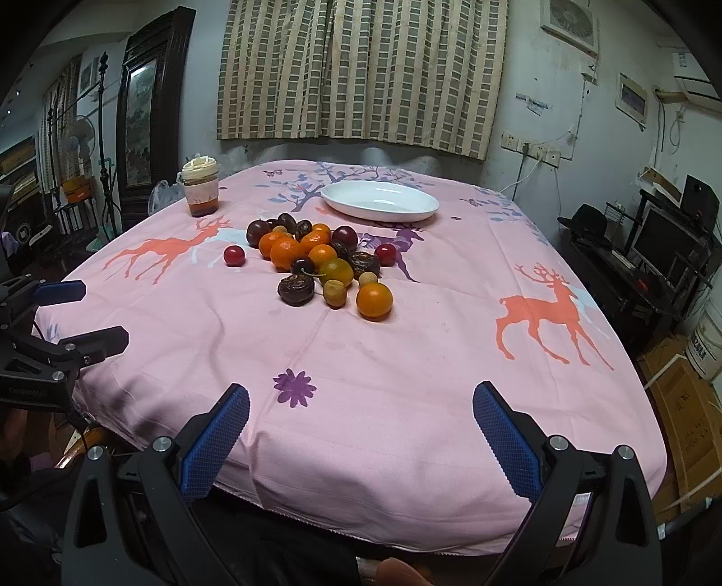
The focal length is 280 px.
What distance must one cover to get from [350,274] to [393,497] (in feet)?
0.781

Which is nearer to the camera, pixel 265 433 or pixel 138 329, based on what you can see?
pixel 265 433

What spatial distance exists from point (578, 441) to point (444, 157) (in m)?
1.349

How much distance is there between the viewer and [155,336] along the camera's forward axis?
0.731 feet

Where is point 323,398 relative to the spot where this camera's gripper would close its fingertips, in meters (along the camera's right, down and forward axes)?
(-0.030, 0.030, 0.066)

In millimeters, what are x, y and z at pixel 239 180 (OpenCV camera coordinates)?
(-365, -376, 707)

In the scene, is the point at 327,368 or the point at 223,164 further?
the point at 223,164

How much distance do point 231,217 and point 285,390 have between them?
1.419ft

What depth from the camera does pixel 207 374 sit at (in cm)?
19.3

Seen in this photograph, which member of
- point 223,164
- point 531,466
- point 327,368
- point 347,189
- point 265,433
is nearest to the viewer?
point 531,466

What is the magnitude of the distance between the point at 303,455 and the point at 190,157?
194.3cm

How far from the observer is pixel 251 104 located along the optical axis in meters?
1.066

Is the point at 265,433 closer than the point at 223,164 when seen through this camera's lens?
Yes

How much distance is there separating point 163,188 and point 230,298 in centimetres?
132.8

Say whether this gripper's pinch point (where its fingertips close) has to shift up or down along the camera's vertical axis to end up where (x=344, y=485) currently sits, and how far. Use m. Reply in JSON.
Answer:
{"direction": "down", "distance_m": 0.078}

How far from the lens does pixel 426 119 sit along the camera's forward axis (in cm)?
106.5

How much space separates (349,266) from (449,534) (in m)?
0.289

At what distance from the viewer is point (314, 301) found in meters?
0.304

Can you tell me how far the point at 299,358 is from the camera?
22.8 centimetres

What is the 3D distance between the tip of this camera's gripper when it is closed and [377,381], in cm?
9.1

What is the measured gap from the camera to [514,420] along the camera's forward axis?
7.7 cm

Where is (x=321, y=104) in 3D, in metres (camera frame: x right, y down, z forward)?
(-0.187, -0.908, 0.996)

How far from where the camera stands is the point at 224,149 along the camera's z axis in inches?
51.95

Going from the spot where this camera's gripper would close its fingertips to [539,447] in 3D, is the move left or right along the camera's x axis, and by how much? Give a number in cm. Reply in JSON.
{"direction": "right", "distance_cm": 5.1}

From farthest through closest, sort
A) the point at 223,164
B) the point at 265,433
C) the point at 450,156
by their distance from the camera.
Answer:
the point at 223,164
the point at 450,156
the point at 265,433

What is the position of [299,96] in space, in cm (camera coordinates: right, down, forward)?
(-29.4, -97.5, 99.2)

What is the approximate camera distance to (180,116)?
3.880 feet
